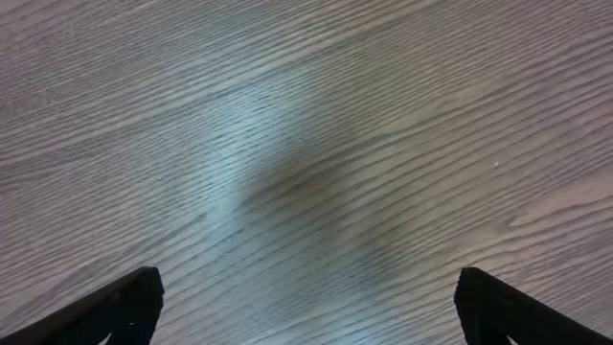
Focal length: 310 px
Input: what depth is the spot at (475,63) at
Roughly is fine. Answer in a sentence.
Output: From the lens, the spot at (475,63) is about 259 mm away.
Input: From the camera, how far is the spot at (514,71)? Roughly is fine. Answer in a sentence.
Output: The camera sees the spot at (514,71) at a depth of 261 mm.
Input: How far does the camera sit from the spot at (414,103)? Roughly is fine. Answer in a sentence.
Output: The depth of the spot at (414,103) is 259 mm.
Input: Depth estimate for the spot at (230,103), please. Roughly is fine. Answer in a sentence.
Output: The camera is separated from the spot at (230,103) by 249 mm.
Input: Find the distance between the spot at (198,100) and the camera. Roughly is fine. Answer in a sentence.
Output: The camera depth at the spot at (198,100) is 247 mm.
